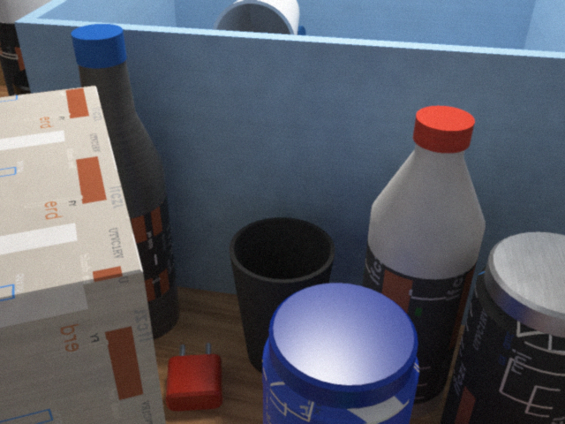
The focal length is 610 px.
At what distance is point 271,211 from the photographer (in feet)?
1.499

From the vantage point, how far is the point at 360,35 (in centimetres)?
66.3

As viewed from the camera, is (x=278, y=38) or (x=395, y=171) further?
(x=395, y=171)

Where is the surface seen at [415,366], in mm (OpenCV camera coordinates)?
(63, 73, 288)

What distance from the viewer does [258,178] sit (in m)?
0.443

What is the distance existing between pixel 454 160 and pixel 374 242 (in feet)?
0.219

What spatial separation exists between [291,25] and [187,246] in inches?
7.65

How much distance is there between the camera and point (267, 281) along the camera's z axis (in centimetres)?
37.5

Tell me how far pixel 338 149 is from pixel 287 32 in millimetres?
195

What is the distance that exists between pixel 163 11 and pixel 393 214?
42.3 centimetres

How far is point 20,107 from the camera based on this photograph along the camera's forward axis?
304 millimetres

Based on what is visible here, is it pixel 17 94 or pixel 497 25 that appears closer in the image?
pixel 17 94

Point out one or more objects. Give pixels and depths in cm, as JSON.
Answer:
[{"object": "bottle", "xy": [429, 243], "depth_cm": 33.0}, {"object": "jar", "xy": [539, 333], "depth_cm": 29.7}, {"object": "plug", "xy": [194, 381], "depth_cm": 41.2}, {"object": "box", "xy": [47, 269], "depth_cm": 20.0}]

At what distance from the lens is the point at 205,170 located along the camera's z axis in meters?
0.447

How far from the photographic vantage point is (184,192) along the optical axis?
0.461m

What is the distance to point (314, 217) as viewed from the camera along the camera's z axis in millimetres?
453

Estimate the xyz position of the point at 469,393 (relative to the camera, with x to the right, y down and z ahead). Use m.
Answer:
(0.105, 0.102, 0.345)

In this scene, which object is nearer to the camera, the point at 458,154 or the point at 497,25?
the point at 458,154
